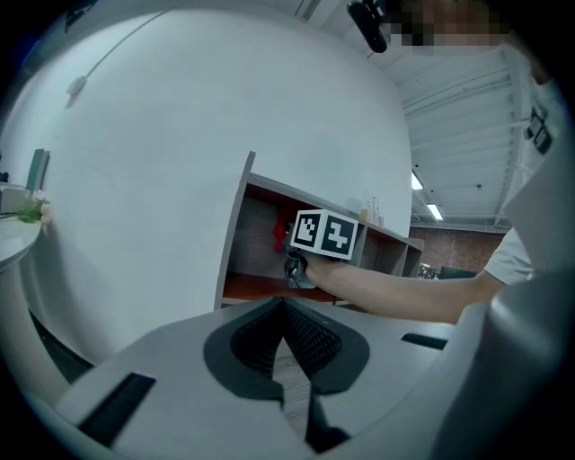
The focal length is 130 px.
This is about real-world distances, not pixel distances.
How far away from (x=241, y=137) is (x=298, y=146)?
17.8 cm

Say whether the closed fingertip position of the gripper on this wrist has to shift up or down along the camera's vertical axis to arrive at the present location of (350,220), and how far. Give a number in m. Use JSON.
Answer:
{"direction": "up", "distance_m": 0.067}

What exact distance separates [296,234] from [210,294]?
0.951 feet

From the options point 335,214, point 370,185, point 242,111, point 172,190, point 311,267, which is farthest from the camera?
point 370,185

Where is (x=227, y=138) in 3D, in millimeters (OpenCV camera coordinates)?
(-162, -249, 316)

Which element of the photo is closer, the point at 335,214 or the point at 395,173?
the point at 335,214

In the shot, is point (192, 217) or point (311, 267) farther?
point (192, 217)

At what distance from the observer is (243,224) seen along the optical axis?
0.340 meters

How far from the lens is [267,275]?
1.223 feet

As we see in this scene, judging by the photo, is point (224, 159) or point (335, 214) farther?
point (224, 159)

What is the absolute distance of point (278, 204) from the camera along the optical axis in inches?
13.35

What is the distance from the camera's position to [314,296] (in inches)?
12.54

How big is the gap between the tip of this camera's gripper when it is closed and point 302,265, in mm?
154

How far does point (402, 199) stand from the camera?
2.154 ft

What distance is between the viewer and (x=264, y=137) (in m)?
0.353

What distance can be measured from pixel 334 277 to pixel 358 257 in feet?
0.509

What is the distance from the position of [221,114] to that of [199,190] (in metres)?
0.239

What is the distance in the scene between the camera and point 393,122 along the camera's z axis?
63.9cm

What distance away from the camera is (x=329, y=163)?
0.437 meters

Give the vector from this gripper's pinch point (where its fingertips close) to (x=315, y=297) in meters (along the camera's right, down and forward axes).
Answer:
(0.065, 0.119, 0.203)

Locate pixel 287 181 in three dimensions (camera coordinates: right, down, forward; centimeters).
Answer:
(0.4, -13.8, 38.4)

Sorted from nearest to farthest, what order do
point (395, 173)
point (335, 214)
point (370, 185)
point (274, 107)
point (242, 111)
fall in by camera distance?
point (335, 214), point (242, 111), point (274, 107), point (370, 185), point (395, 173)

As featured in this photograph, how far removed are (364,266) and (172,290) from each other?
0.689m

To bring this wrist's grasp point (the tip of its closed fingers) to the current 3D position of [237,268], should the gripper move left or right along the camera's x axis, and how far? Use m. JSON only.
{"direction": "left", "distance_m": 0.138}

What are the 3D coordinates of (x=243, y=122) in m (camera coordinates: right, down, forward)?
(-0.127, -0.312, 0.326)

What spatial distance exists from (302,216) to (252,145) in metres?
0.271

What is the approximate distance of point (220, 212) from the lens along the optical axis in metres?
0.322
